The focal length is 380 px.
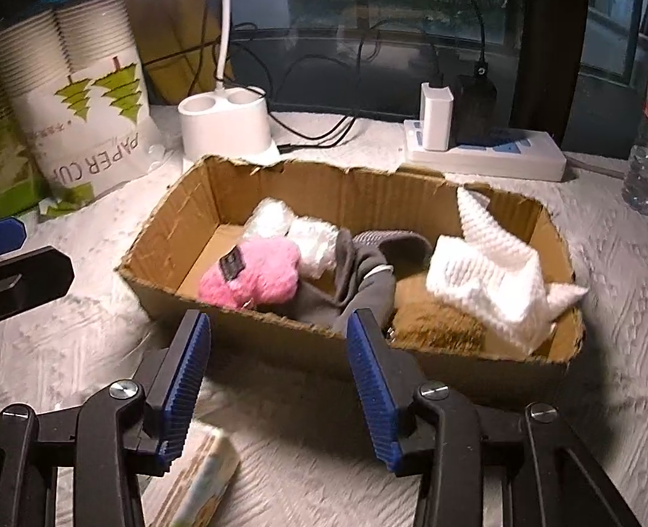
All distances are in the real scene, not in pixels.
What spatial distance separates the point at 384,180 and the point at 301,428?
0.17 metres

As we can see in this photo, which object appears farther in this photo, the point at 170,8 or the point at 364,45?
the point at 364,45

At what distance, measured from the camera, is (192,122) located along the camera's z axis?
1.124ft

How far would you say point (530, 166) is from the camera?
359 mm

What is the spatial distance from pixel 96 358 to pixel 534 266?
28.9 cm

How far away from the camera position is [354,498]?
176mm

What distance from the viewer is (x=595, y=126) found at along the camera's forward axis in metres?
0.44

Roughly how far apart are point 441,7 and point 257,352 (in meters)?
0.48

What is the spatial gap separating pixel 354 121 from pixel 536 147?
0.22 m

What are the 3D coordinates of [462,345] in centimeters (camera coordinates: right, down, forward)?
(7.0, 4.2, 18.0)

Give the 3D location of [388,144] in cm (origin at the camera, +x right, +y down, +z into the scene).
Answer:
(7.6, -13.4, 41.8)

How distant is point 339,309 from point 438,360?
87 mm

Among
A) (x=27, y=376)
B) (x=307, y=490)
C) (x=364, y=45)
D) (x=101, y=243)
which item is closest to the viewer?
(x=307, y=490)

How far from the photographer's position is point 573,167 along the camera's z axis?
0.39 metres

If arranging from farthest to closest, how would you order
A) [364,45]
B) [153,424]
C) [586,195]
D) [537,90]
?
[364,45], [537,90], [586,195], [153,424]

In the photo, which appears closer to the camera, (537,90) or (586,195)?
(586,195)

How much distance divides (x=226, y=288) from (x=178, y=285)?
0.07 meters

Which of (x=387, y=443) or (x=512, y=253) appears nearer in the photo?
(x=387, y=443)

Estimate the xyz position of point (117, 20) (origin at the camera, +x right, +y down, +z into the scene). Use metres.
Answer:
(-0.189, -0.224, 0.262)

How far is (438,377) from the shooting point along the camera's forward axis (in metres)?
0.19

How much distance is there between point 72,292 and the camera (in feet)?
0.87

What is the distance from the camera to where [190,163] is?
377 mm

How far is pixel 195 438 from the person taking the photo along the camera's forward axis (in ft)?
0.51
